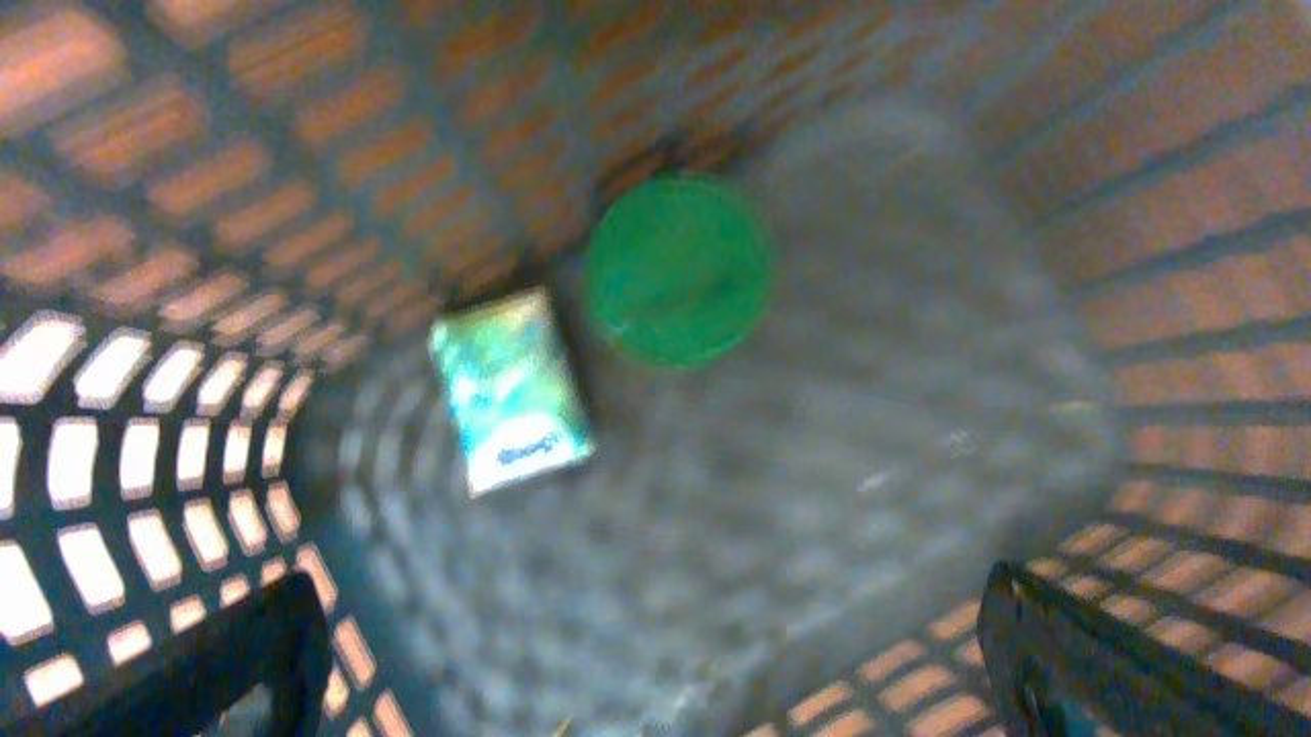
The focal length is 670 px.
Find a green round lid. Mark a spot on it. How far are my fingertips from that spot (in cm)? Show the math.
Where the fingertips would meet: pixel (652, 606), depth ≈ 9.5 cm
Green round lid: pixel (681, 242), depth ≈ 24.1 cm
Ahead = object depth − fingertip depth = 24.1 − 9.5 = 14.6 cm
Right of the fingertips ≈ 0.9 cm
Down from the fingertips ≈ -8.0 cm
Straight-line distance = √(ahead² + right² + down²) = √(14.6² + 0.9² + (-8.0)²) = 16.7 cm
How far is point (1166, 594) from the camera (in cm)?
24.4
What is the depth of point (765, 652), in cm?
30.9
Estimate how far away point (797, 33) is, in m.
0.238
